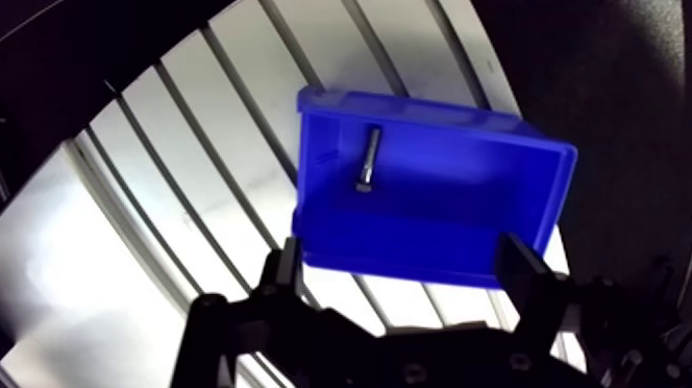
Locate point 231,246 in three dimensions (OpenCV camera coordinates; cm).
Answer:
(-10.0, 4.6, 33.9)

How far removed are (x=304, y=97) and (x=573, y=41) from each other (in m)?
1.19

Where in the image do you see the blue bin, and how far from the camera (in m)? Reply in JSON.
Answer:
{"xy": [454, 196], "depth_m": 0.295}

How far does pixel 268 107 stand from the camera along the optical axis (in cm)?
28.5

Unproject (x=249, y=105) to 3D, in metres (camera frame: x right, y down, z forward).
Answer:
(-0.072, -0.067, 0.291)

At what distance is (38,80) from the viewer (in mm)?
1251

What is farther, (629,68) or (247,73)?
(629,68)

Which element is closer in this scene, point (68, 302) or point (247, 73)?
point (247, 73)

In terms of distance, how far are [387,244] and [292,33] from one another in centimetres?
16.2

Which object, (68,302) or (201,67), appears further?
(68,302)

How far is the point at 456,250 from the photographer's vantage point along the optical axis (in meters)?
0.27

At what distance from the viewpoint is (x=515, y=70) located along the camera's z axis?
3.666ft

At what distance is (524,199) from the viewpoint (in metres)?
0.26

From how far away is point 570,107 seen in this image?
1140mm

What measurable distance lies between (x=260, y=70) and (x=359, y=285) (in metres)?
0.20

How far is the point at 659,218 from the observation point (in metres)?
1.25

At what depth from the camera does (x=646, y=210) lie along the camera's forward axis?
124.3 centimetres

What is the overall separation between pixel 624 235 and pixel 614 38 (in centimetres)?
75.5
